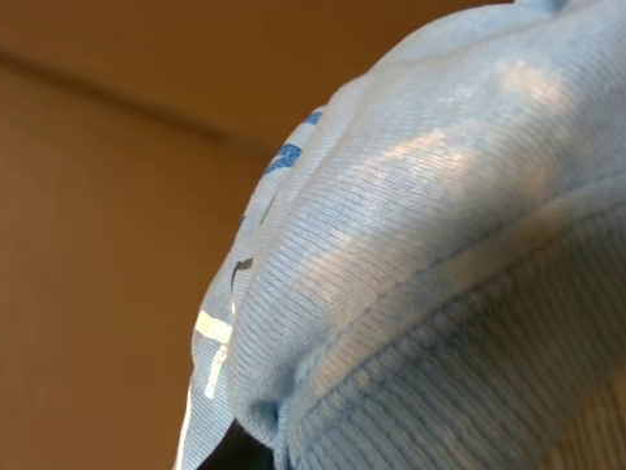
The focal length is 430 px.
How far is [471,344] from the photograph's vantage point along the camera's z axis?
66mm

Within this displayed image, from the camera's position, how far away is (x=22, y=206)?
49.7cm

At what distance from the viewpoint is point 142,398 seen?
545 mm

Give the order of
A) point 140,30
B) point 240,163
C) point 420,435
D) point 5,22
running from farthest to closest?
point 240,163 → point 5,22 → point 140,30 → point 420,435

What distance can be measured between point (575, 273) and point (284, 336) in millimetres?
51

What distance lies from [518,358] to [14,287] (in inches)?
22.21

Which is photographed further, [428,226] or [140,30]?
[140,30]

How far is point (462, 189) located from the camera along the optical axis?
7.2 cm

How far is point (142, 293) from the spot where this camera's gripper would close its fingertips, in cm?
51.4

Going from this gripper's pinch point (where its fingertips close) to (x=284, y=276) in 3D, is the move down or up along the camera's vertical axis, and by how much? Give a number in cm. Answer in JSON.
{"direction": "up", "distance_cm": 2.6}

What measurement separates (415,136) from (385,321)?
1.46 inches

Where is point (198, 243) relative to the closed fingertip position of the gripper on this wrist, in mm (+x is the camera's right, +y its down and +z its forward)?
(-162, -22, 506)

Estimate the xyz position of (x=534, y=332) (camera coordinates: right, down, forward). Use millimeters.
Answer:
(37, 16, 69)

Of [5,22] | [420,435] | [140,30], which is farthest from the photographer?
[5,22]

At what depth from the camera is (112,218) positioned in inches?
21.40

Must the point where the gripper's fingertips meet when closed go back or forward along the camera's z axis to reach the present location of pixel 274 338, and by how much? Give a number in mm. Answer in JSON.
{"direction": "back", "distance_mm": 20}

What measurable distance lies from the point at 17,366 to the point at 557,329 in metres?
0.573

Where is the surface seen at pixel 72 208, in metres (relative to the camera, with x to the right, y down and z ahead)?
(-0.293, -0.032, 0.520)

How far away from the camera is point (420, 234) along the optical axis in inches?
2.79

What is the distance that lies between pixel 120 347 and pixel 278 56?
398mm

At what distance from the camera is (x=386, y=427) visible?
0.064 m

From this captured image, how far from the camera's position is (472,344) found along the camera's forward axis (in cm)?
6.6

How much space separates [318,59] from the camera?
408mm

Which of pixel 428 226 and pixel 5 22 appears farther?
pixel 5 22

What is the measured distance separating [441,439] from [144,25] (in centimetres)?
47.3

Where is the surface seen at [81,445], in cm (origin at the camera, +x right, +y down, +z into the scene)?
(-27.6, 25.1, 50.6)

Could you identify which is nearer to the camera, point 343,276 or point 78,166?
point 343,276
